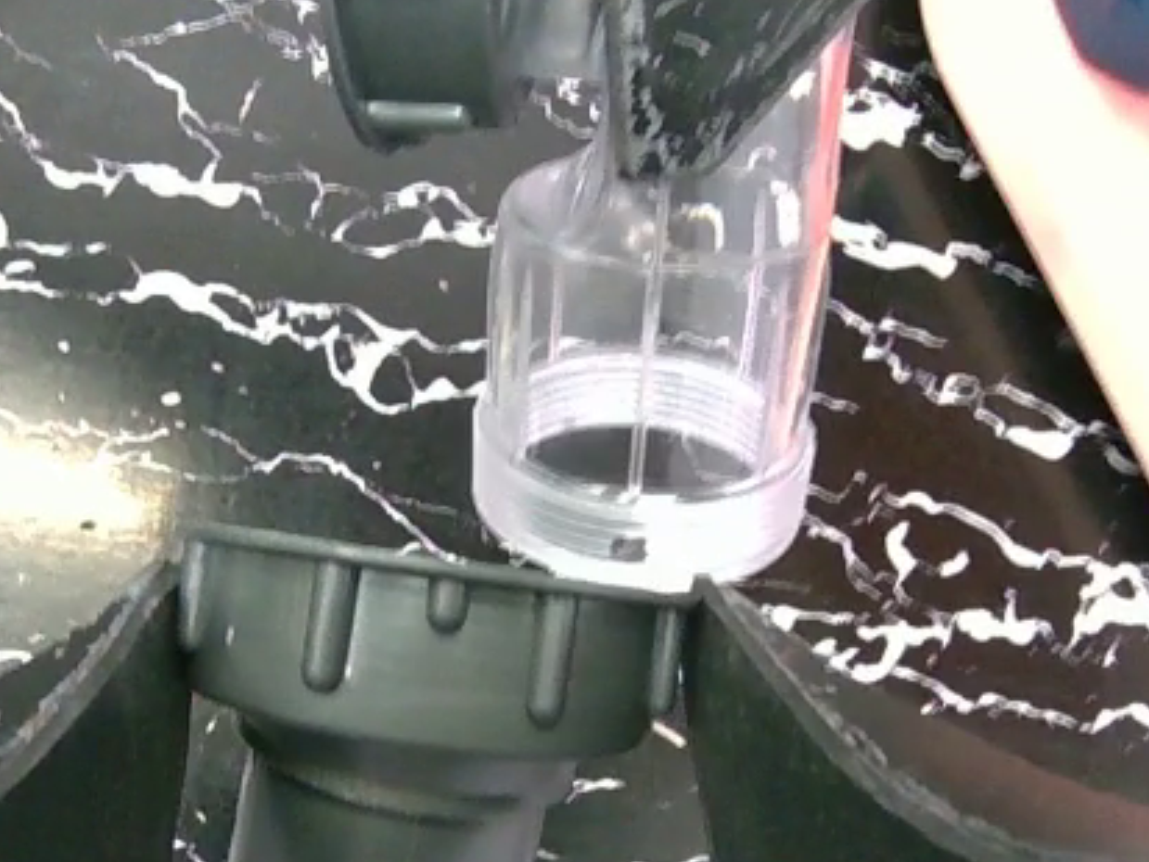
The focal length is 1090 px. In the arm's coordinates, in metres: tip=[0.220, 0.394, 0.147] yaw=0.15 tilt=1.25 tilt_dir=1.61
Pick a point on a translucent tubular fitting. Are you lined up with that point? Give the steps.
Translucent tubular fitting: at (641, 426)
Going straight down, the gripper lands at: (285, 719)
Gap right in the image ≈ 0.026 m
Gap up in the image ≈ 0.025 m
Image right, in the arm's axes = (cos(yaw), sin(yaw)) = (cos(0.15), sin(0.15)) = (0.989, 0.149)
Image up, in the arm's axes = (-sin(yaw), cos(yaw)) = (-0.149, 0.989)
Move = gap right × image right + gap up × image up = 0.026 × (0.989, 0.149) + 0.025 × (-0.149, 0.989) = (0.022, 0.029) m
Target = tip + move = (0.220, 0.394) + (0.022, 0.029) = (0.242, 0.423) m
Length of the move = √(0.022² + 0.029²) = 0.036 m
Lined up (within 0.02 m)? 0.036 ≥ 0.02, so no
